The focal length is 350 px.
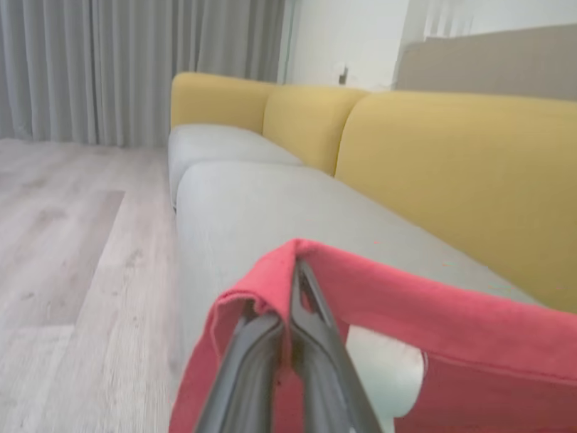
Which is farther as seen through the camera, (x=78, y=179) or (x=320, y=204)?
(x=78, y=179)

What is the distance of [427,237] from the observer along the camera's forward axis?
0.771 metres

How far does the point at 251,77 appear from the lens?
129.73 inches

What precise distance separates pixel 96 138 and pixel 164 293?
2576mm

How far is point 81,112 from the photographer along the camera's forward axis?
295.4 cm

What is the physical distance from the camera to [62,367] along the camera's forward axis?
720mm

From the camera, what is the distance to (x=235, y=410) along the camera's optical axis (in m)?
0.058

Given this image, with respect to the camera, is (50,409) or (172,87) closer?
(50,409)

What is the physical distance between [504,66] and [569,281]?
2.487 feet

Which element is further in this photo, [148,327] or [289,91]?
[289,91]

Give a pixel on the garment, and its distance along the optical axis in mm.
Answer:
(504,333), 156 mm

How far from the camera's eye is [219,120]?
8.041 ft

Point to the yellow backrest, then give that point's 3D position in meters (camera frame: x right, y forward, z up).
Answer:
(538,204), at (0.460, 0.640, 0.022)

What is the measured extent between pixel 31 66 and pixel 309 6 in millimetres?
2193

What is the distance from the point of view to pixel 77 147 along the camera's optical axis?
2.886 metres

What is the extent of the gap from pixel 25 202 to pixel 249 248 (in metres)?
1.526

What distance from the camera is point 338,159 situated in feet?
4.674

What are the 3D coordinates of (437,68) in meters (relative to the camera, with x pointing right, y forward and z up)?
(0.554, 1.339, 0.553)

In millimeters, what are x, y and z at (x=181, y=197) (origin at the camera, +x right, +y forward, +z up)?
(-327, 1072, 57)
